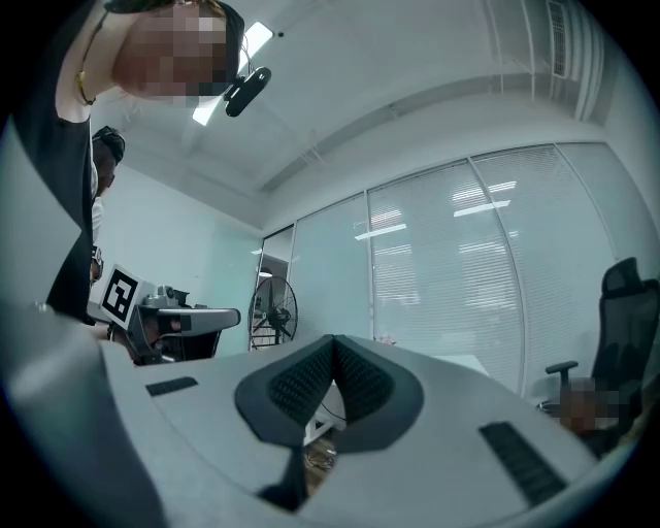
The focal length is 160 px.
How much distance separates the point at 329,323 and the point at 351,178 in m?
1.583

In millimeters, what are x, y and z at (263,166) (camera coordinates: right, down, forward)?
(-1182, -1563, 2270)

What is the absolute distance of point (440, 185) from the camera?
1.097 m

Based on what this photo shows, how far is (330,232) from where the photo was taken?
167.7 cm

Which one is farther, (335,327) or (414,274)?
(335,327)

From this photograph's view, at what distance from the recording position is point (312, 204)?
1.964 metres

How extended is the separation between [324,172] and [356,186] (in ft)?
2.306

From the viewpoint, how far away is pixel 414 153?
1285 millimetres

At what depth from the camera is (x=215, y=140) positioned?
5.366ft

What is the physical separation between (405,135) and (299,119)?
51.11 inches

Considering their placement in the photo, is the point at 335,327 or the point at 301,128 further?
the point at 301,128

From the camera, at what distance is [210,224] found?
1.901 metres

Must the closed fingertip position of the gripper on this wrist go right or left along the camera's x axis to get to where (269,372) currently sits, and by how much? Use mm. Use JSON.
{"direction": "left", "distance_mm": 23}

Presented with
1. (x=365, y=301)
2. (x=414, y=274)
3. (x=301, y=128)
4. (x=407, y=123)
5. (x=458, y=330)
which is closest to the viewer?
(x=458, y=330)

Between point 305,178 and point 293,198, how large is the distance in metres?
0.369

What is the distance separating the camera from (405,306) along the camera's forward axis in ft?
3.443

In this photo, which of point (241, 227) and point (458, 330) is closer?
point (458, 330)

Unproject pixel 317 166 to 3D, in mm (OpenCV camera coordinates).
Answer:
(-253, -1434, 2194)

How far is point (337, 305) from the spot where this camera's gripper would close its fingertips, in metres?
1.326

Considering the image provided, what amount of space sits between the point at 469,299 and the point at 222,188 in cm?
332.1

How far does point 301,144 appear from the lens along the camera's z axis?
1863 millimetres

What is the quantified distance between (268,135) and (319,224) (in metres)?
1.517

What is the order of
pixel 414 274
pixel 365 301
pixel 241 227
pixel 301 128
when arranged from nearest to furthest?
pixel 414 274
pixel 365 301
pixel 301 128
pixel 241 227

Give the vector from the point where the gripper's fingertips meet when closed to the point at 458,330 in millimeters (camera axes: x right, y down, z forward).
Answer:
(813, 409, 684)

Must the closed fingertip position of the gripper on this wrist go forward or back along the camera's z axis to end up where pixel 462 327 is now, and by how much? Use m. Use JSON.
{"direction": "forward", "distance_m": 0.674}

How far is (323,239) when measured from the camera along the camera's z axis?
5.605ft

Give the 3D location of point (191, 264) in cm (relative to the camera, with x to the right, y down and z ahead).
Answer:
(-186.1, 7.3, 161.5)
